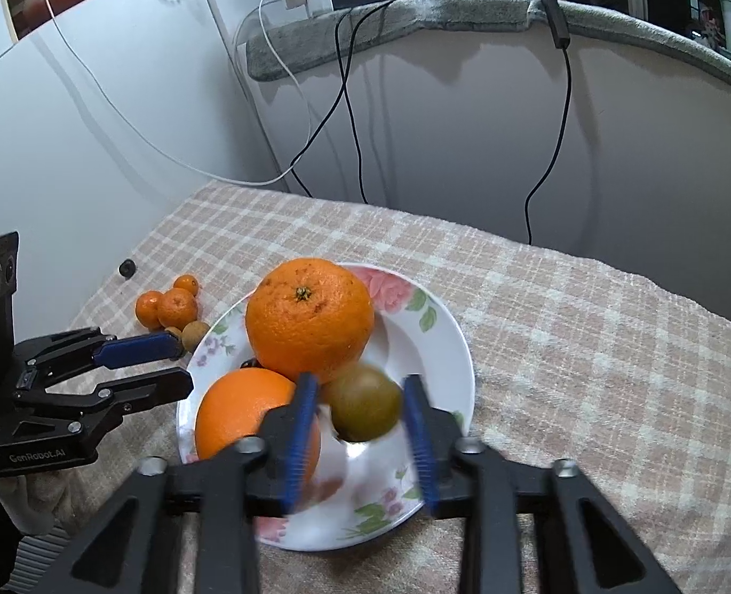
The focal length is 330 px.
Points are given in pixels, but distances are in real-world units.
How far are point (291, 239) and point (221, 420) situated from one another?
21.4cm

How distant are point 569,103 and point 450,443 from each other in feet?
1.13

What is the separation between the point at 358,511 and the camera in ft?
0.43

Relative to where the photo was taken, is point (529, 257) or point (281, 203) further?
point (281, 203)

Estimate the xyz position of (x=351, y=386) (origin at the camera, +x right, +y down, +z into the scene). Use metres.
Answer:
(-0.005, 0.035, 0.125)

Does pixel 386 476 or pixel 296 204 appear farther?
pixel 296 204

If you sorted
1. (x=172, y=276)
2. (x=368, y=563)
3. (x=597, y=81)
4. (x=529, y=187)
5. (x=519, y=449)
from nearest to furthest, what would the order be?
(x=368, y=563) → (x=519, y=449) → (x=597, y=81) → (x=172, y=276) → (x=529, y=187)

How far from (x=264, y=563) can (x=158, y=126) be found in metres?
0.54

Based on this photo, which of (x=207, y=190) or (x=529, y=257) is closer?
(x=529, y=257)

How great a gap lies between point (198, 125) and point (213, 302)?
0.34 m

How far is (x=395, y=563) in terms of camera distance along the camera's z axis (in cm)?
12.7

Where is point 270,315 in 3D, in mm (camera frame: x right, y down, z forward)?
(-50, 10, 168)

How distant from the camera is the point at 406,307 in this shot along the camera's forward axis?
20.0 centimetres

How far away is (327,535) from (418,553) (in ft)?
0.16

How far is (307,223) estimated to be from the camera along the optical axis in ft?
1.06

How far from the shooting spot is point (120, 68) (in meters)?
0.28

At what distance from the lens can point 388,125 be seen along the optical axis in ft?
1.32

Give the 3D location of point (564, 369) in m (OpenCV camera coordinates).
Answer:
(0.125, 0.045, 0.175)

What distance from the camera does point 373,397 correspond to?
0.401ft

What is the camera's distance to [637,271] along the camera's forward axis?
0.32 m

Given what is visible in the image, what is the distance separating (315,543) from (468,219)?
433 millimetres

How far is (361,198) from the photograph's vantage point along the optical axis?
0.54 meters

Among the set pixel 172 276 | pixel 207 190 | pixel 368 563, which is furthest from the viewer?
pixel 207 190
